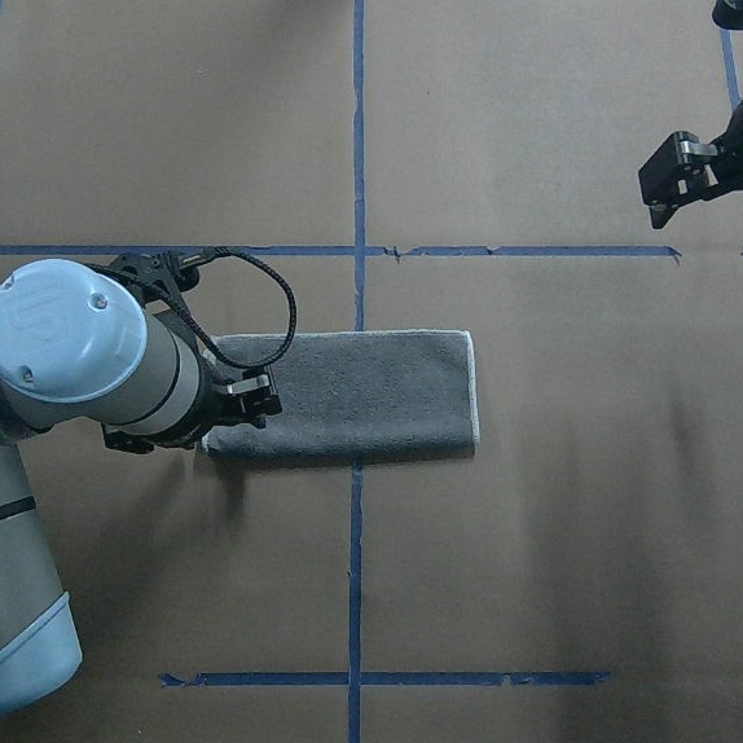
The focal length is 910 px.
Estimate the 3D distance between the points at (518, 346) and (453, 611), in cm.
25.4
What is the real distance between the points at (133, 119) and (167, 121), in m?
0.035
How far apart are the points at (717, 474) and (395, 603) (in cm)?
31.4
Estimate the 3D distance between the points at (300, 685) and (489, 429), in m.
0.277
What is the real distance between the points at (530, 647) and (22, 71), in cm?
77.8
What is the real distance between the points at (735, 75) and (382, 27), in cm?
38.5
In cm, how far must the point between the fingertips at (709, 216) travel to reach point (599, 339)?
17.5
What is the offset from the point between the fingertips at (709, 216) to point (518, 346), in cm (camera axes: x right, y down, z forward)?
-13.4, 10.2, 13.4
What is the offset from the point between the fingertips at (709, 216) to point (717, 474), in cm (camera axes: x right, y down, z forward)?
4.0, 21.9, 9.1
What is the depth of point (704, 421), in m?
0.842
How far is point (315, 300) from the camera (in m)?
0.883
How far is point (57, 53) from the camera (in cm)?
97.8
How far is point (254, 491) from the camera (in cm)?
81.3
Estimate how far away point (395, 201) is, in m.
0.921
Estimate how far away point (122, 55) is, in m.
0.979
